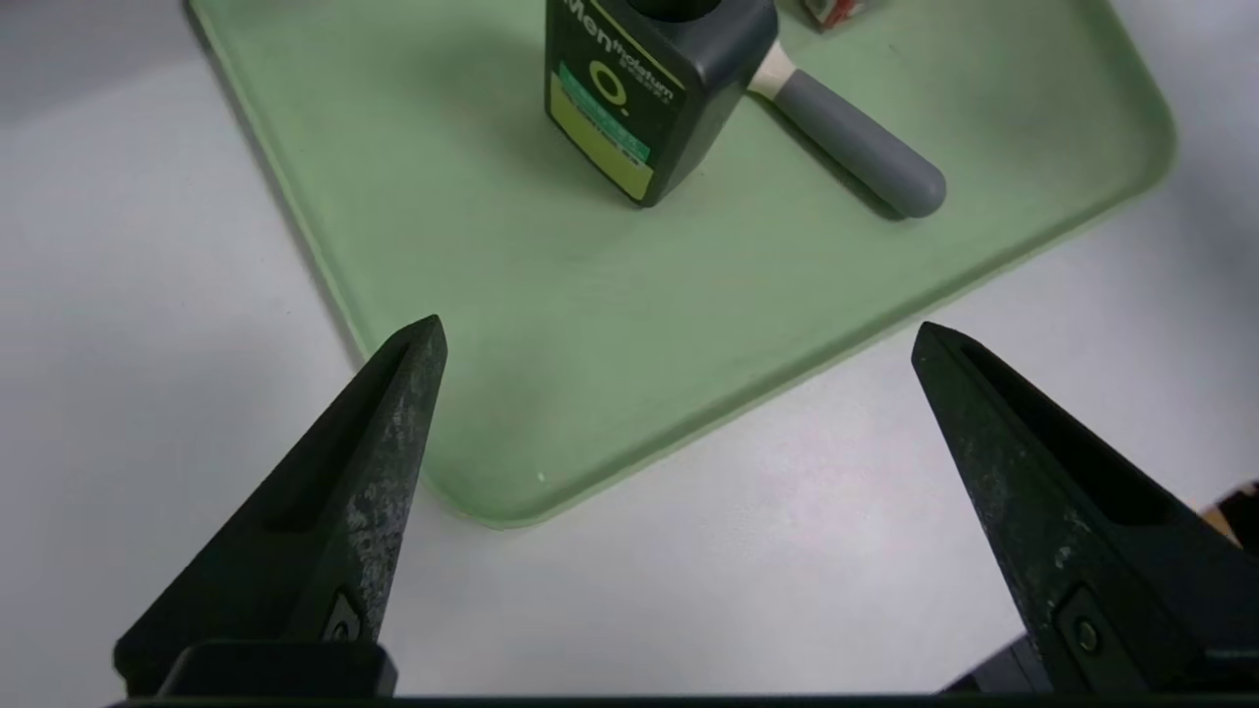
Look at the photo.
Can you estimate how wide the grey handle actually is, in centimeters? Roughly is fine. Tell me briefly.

Somewhere near 2 cm.

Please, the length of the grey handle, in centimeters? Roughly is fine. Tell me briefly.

Probably 8 cm.

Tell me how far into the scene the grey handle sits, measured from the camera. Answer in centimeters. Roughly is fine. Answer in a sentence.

That's 27 cm.

